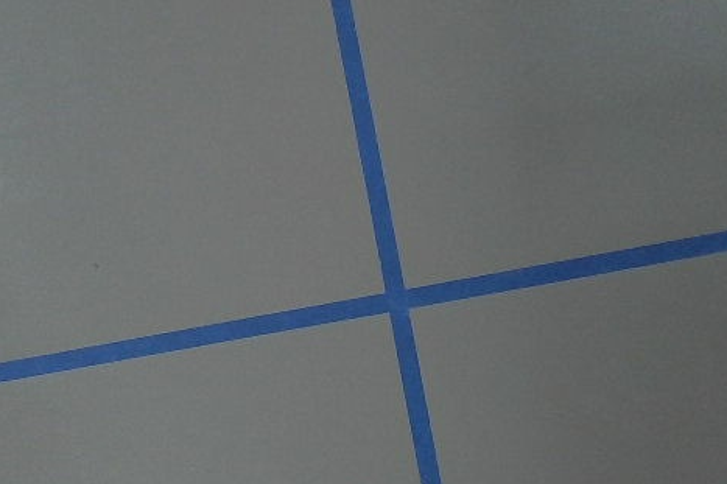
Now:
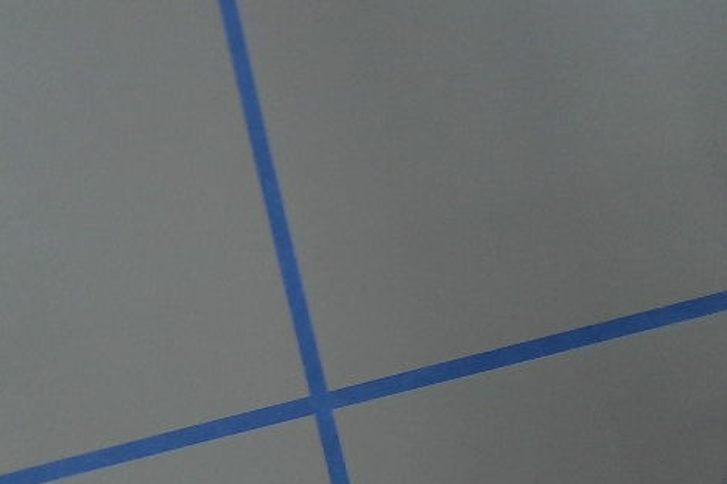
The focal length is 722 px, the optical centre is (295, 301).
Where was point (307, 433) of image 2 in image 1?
[380, 331]
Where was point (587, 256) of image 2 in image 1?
[695, 159]
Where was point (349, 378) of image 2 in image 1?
[429, 277]
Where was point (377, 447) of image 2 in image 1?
[454, 350]
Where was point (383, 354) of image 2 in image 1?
[467, 252]
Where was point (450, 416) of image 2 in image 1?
[535, 322]
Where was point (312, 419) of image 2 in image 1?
[386, 317]
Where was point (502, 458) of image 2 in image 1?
[587, 369]
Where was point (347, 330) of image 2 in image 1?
[430, 225]
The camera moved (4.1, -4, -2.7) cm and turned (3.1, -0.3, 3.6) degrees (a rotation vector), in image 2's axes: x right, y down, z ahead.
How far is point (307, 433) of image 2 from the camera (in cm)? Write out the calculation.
Match in image 1: (380, 331)
Lens distortion: small
Corrected for the turn = (380, 331) rotated by (-3.1, 0.3, -3.6) degrees = (387, 365)
Shift in x = 387 − 307 = 80 px
Pixels from centre = 387 − 295 = 92 px
Depth = (focal length × move right − pixels from centre × move ahead) ÷ shift = (722 × 4.1 − 92 × (-2.7)) ÷ 80 = (2960.2 − (-248.4)) ÷ 80 = 3208.6 ÷ 80 = 40.1 cm
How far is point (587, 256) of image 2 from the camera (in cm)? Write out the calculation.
Match in image 1: (695, 159)
Lens distortion: small
Corrected for the turn = (695, 159) rotated by (-3.1, 0.3, -3.6) degrees = (687, 174)
Shift in x = 687 − 587 = 100 px
Pixels from centre = 687 − 295 = 392 px
Depth = (focal length × move right − pixels from centre × move ahead) ÷ shift = (722 × 4.1 − 392 × (-2.7)) ÷ 100 = (2960.2 − (-1058.4)) ÷ 100 = 4018.6 ÷ 100 = 40.2 cm
